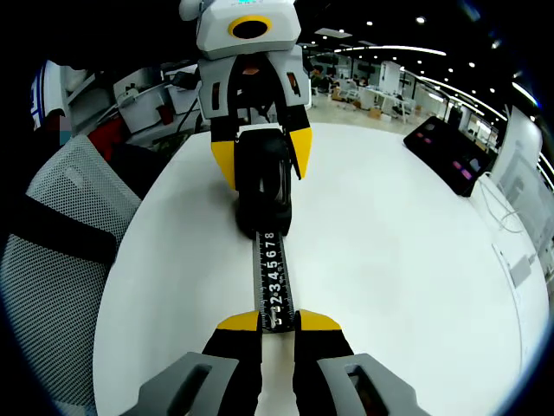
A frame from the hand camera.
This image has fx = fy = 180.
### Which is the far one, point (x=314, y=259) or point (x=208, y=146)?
point (x=208, y=146)

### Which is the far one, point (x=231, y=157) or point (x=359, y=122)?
point (x=359, y=122)

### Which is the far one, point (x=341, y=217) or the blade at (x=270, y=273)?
point (x=341, y=217)

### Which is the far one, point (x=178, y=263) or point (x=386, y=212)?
point (x=386, y=212)

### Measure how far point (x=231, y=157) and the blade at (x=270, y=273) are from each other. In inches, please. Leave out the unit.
4.0

